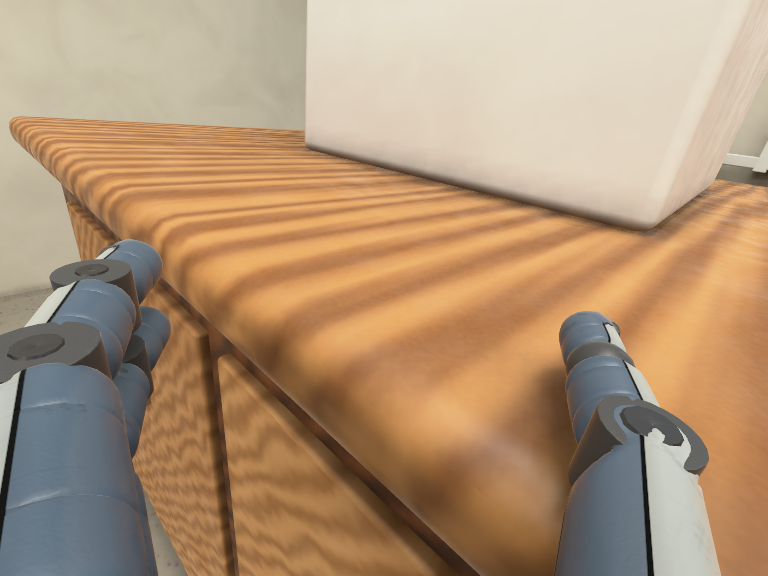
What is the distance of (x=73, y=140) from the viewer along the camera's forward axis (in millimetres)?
495

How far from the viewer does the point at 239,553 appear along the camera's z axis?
44.6cm

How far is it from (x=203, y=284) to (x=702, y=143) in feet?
1.586

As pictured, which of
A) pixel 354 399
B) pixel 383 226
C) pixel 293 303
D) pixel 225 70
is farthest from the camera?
pixel 225 70

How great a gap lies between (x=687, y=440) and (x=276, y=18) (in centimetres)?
280.7

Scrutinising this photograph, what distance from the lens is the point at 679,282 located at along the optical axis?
9.80 inches

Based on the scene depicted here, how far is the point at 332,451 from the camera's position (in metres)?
0.253

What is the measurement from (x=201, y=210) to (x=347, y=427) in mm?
215

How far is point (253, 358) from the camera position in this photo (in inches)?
7.25

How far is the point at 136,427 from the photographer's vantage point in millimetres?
87

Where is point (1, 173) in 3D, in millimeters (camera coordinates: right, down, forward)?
(-1684, -504, 1650)

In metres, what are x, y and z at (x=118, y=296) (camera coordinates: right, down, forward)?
(-0.061, 0.002, 0.086)

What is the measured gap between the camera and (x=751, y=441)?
4.71 inches

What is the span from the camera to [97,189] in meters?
0.331

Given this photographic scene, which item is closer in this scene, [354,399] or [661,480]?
[661,480]

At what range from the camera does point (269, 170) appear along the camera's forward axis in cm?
45.3

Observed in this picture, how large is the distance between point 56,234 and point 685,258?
2.453 m

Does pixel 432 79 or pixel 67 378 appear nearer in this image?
pixel 67 378

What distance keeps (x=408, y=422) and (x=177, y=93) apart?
245.6 cm

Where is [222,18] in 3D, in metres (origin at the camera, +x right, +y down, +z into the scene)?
(-0.879, -1.467, 2.039)

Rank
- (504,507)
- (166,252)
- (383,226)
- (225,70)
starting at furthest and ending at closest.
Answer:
(225,70) → (383,226) → (166,252) → (504,507)

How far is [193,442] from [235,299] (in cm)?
37.5

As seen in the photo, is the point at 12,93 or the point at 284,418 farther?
the point at 12,93
